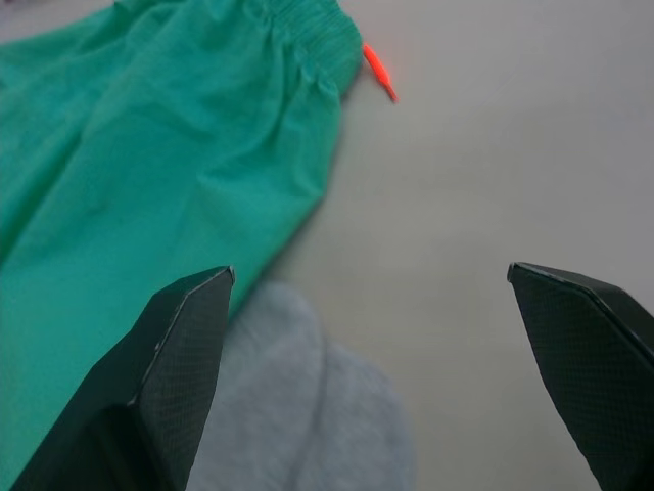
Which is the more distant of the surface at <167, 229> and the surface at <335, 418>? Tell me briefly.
The surface at <167, 229>, I'd say.
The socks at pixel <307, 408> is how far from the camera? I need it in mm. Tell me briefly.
Maybe 139 mm.
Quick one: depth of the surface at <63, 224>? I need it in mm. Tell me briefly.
Somewhere near 191 mm.
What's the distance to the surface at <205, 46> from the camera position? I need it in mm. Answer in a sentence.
The depth is 200 mm.
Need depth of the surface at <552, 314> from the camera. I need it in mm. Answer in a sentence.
The surface at <552, 314> sits about 81 mm away.
